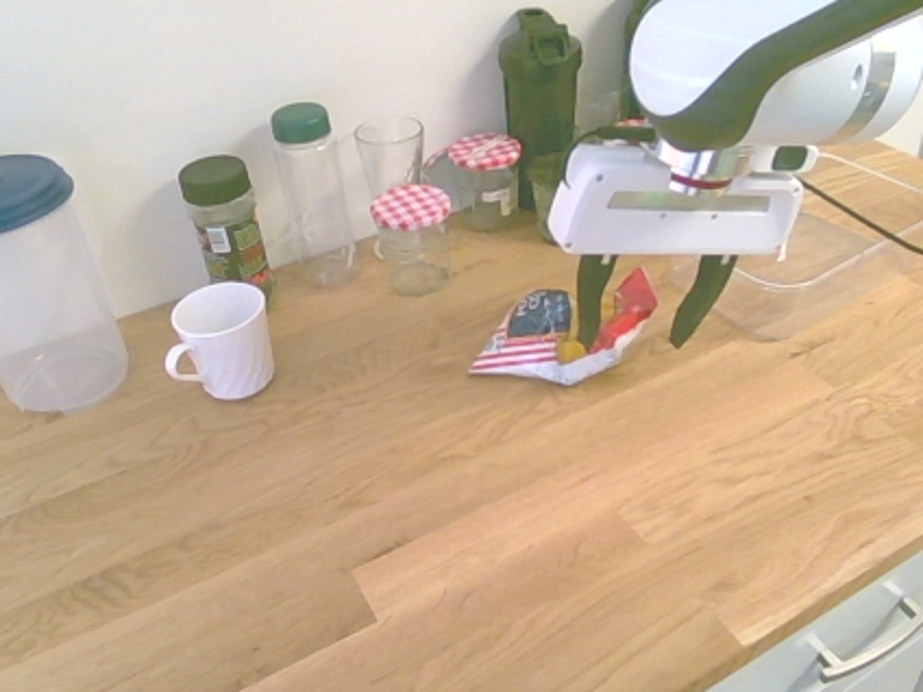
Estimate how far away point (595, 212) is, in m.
0.629
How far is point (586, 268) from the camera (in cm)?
68.8
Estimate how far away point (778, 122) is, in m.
0.477
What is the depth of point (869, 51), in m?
0.477
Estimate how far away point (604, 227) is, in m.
0.639
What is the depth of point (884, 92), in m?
0.491
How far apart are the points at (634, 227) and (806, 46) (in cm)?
24.9
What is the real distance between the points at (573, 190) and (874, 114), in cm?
20.3
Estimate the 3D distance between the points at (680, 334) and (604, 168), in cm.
19.7
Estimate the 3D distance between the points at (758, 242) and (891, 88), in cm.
20.8
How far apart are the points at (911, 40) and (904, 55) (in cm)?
1.0
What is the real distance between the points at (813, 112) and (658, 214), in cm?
17.6
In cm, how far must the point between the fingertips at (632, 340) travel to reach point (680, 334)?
4.2
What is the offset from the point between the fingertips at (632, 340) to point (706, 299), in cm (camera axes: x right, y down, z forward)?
5.8, -3.5, -2.2
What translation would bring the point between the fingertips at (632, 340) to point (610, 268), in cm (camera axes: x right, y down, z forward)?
-2.9, -5.7, -6.7
